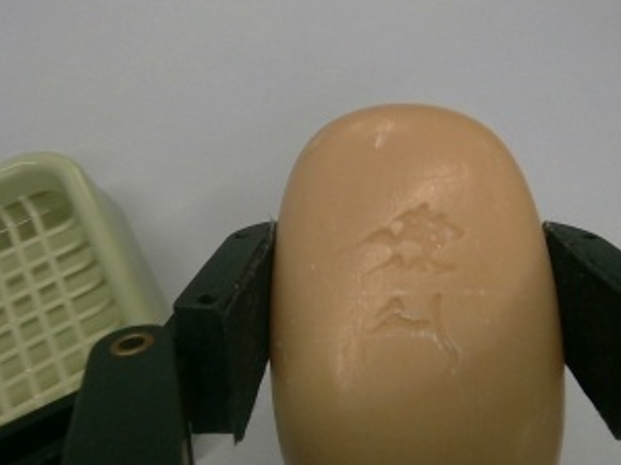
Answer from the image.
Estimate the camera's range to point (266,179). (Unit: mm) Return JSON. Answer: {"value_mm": 210}
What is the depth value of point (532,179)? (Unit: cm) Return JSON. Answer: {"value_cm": 20.1}
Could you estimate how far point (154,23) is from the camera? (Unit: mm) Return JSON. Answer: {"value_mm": 262}
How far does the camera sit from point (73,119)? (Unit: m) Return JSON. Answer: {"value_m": 0.232}
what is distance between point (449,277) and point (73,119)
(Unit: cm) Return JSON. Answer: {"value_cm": 21.7}
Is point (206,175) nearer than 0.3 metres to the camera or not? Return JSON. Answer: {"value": true}
